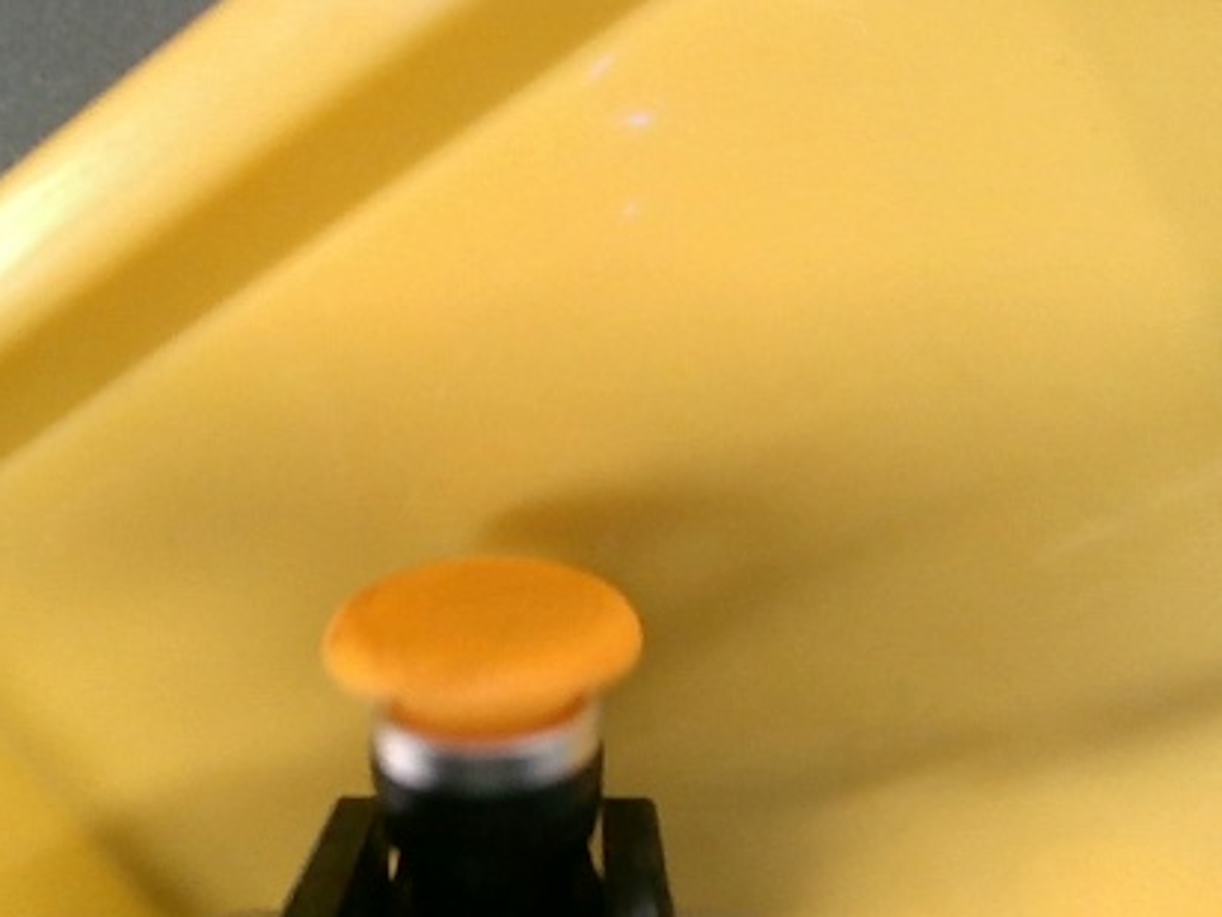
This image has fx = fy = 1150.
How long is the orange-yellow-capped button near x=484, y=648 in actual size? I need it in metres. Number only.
0.038
